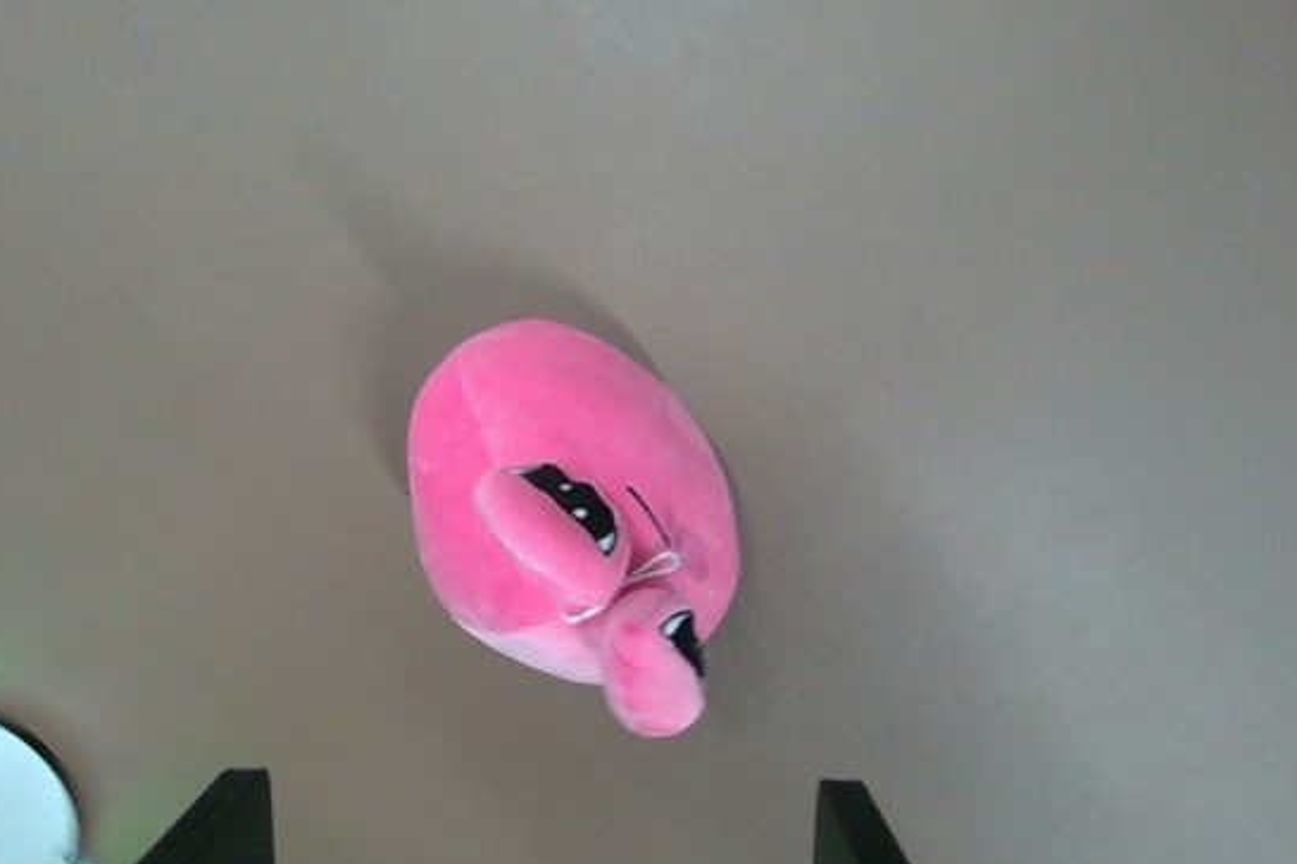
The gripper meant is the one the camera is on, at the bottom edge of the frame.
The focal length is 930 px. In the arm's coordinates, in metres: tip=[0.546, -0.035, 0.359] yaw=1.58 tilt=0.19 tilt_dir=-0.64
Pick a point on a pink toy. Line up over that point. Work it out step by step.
Pink toy: pixel (572, 505)
Spot straight below the gripper: (628, 544)
Offset right in the image ~ -0.019 m
Offset up in the image ~ 0.015 m
Image right, in the arm's axes = (cos(yaw), sin(yaw)) = (cos(1.58), sin(1.58)) = (-0.009, 1.000)
Image up, in the arm's axes = (-sin(yaw), cos(yaw)) = (-1.000, -0.009)
Move = offset right * image right + offset up * image up = -0.019 * (-0.009, 1.000) + 0.015 * (-1.000, -0.009) = (-0.015, -0.019) m
Goal = tip + move = (0.546, -0.035) + (-0.015, -0.019) = (0.531, -0.054) m
Distance to move = sqrt((-0.015)**2 + (-0.019)**2) = 0.024 m
Lined up before the move (within 0.02 m)? 0.024 >= 0.02, so no
